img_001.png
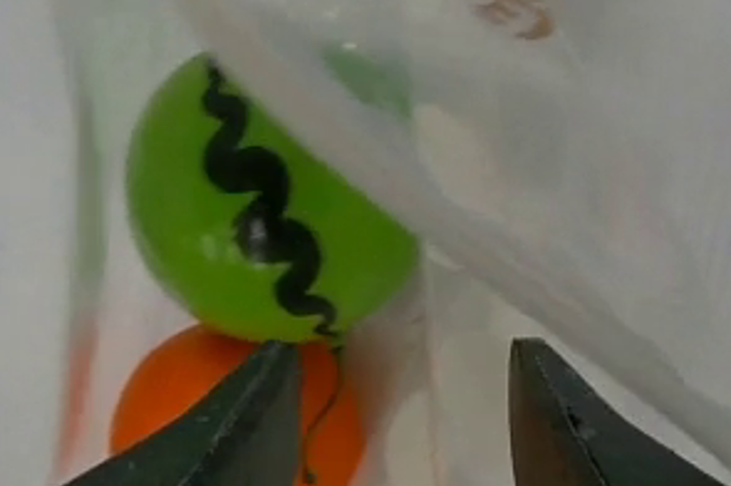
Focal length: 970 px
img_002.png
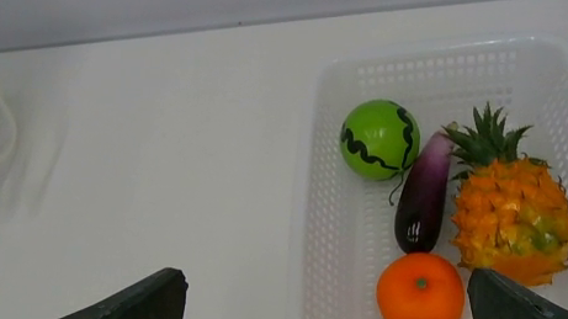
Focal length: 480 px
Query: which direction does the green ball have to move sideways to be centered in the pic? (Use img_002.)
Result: Left.
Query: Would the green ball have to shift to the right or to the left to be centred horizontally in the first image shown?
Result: Right.
